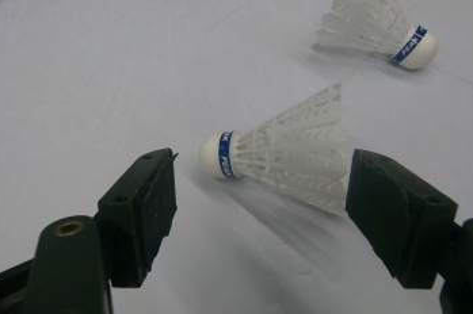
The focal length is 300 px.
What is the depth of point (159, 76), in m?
0.22
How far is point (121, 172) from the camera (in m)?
0.18
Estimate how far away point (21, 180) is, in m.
0.18
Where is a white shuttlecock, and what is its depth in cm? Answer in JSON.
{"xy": [366, 26], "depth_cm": 19.7}
